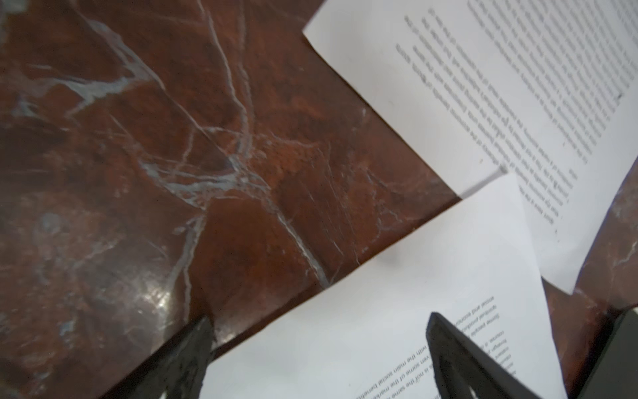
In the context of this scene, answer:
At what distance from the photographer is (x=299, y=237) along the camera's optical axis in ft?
0.342

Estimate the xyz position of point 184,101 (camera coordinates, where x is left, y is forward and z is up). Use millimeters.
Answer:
(53, 89, 36)

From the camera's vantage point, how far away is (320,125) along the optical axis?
102 mm

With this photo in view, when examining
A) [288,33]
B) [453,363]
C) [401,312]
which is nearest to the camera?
[453,363]

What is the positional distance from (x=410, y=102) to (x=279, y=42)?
2.65 inches

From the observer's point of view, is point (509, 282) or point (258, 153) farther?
point (509, 282)

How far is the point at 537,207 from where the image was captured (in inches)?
5.47

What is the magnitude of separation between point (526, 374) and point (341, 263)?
6.13 inches

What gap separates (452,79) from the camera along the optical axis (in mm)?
117

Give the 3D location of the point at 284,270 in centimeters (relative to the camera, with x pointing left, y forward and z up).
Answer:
(1.6, 10.4, -3.1)

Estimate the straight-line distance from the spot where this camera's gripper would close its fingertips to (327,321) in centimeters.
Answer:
1.8

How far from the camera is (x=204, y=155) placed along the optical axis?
9.2 centimetres

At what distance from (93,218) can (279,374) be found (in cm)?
10.0

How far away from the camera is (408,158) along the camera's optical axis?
11.5 cm

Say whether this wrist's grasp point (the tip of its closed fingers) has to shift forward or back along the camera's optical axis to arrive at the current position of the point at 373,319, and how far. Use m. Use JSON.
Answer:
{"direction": "forward", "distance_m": 0.023}

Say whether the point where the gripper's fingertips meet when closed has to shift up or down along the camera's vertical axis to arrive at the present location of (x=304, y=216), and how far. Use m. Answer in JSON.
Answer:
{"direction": "up", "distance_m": 0.043}

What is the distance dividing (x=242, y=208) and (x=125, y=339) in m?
0.067

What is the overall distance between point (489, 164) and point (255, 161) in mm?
129

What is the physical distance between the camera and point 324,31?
0.326 feet

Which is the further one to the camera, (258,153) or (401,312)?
(401,312)

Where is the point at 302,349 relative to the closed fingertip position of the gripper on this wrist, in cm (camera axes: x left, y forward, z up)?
(0.7, 1.5, -1.8)

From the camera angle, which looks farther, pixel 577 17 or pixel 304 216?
pixel 577 17

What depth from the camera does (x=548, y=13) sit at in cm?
12.9

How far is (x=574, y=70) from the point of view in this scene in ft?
0.449

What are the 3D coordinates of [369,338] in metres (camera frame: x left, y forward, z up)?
(-0.027, 0.117, -0.069)

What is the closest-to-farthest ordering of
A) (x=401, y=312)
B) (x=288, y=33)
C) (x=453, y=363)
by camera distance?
(x=453, y=363)
(x=288, y=33)
(x=401, y=312)

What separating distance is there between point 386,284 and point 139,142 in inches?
4.95
